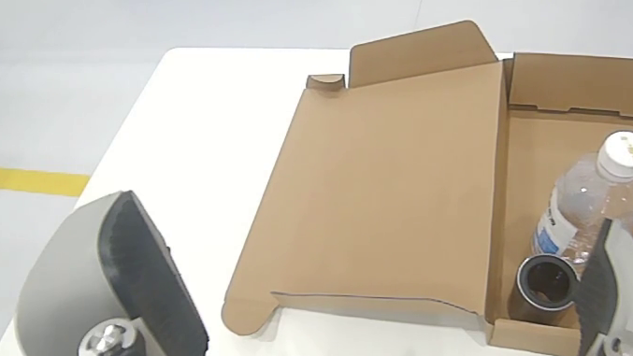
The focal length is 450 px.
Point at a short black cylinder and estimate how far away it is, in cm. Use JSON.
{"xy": [543, 291], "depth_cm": 37.7}
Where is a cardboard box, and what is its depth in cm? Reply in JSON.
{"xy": [414, 176], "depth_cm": 47.2}
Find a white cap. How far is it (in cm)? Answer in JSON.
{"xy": [622, 158], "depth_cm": 29.1}
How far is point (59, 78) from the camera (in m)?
2.054
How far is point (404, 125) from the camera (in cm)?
52.0
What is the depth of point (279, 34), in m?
2.008
